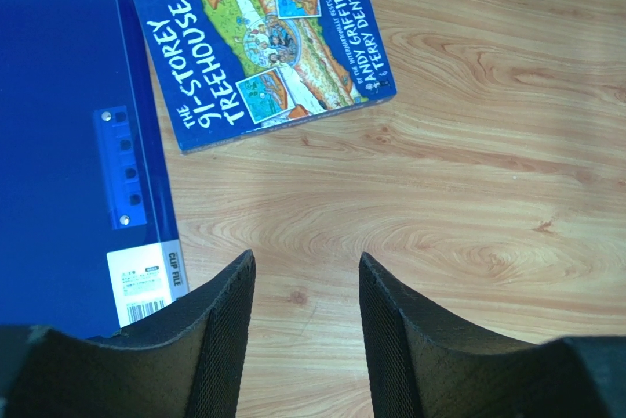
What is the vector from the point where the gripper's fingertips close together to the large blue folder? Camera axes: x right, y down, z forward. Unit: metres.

(-0.198, 0.014, 0.146)

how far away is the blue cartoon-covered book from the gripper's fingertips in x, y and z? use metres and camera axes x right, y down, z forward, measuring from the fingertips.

(-0.033, -0.145, 0.170)

